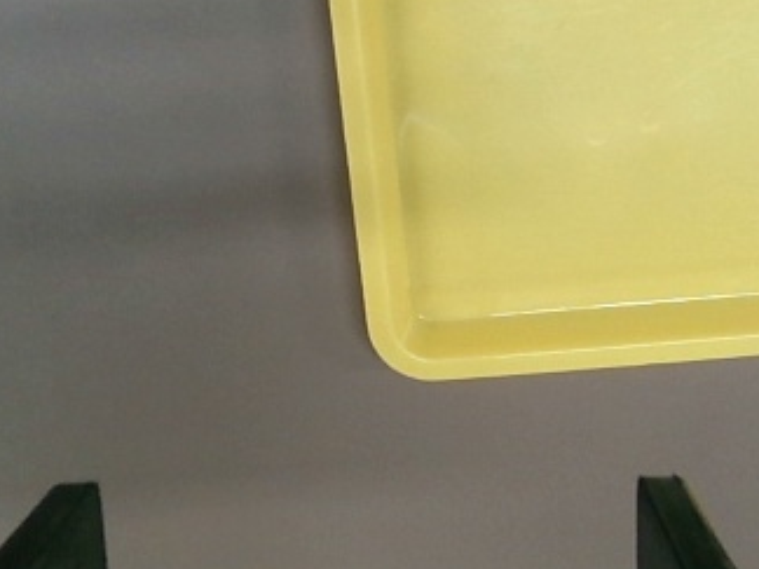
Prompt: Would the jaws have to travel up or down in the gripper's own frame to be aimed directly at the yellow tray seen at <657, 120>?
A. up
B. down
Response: A

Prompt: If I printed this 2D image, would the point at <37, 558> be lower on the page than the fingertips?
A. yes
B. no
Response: A

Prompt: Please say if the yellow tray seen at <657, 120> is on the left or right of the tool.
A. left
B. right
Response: B

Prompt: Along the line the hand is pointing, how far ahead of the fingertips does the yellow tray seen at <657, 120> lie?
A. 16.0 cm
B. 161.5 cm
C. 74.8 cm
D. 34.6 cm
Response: D

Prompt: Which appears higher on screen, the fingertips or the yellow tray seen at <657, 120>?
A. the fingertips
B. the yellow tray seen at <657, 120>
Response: B

